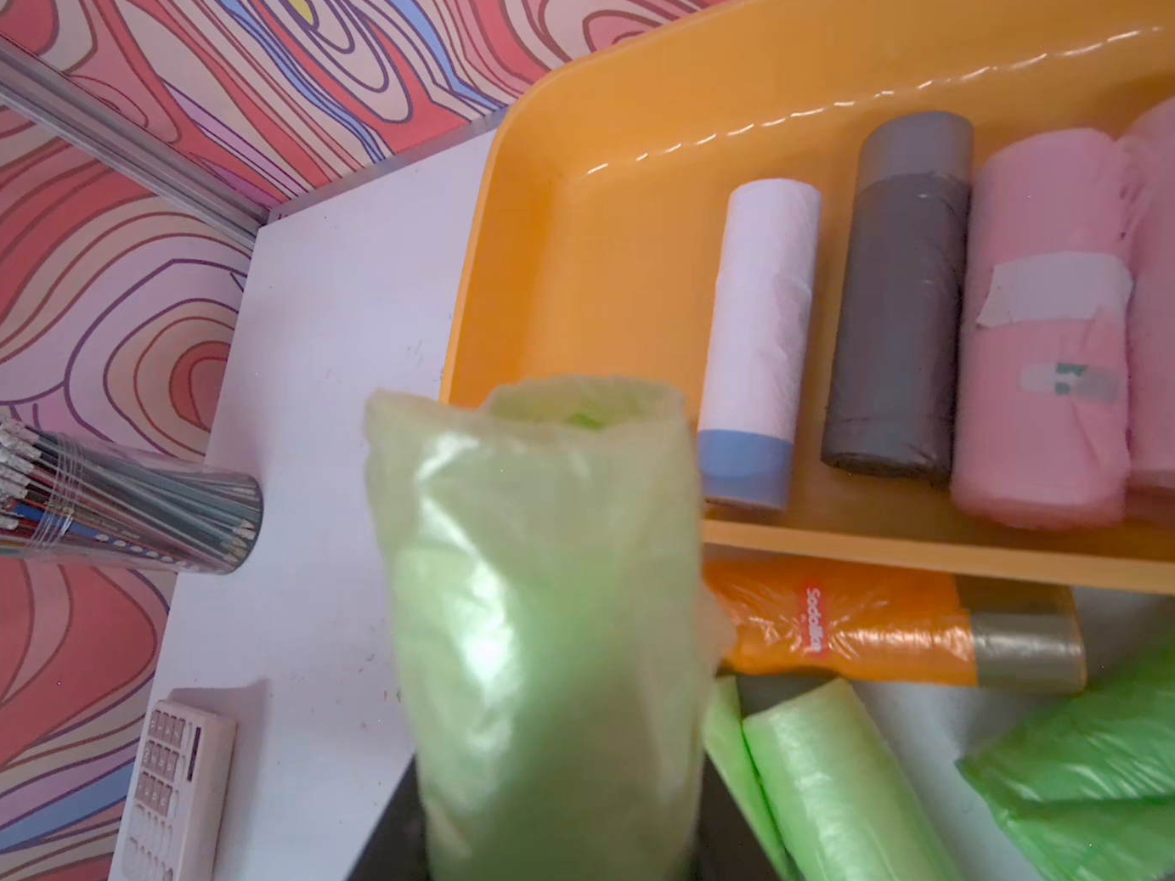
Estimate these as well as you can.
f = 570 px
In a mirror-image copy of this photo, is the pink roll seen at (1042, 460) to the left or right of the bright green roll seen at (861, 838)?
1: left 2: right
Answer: 1
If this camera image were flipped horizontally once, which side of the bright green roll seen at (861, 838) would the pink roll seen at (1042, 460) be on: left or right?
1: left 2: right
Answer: 1
